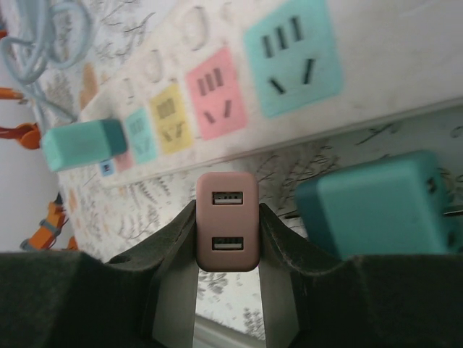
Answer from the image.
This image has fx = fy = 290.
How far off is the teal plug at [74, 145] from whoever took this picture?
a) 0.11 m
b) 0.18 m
b
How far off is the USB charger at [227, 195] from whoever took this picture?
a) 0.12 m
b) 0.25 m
a
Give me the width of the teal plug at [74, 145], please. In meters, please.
0.03 m.
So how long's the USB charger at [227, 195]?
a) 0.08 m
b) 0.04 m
b
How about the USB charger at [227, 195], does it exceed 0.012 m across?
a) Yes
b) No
a
